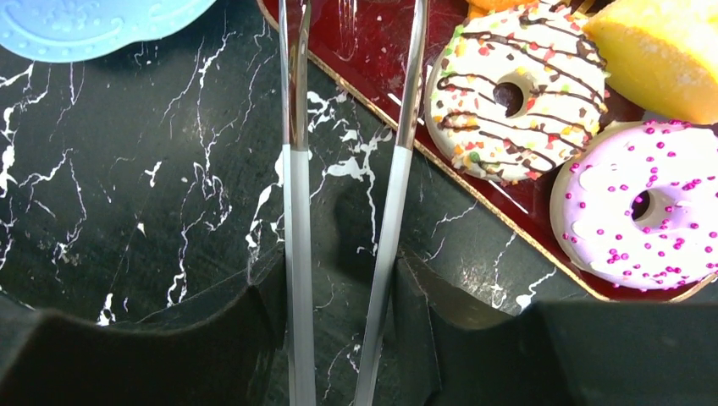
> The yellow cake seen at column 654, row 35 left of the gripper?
No.
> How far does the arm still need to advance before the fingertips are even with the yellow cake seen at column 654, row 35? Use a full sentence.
Ignoring sideways offset, the yellow cake seen at column 654, row 35 is ahead of the fingertips along the tool axis by 0.029 m.
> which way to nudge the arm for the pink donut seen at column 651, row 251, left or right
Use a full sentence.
The lateral correction needed for the pink donut seen at column 651, row 251 is to the right.
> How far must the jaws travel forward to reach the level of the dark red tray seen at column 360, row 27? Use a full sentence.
Along the gripper's pointing direction, the dark red tray seen at column 360, row 27 lies ahead of the fingertips by 0.096 m.
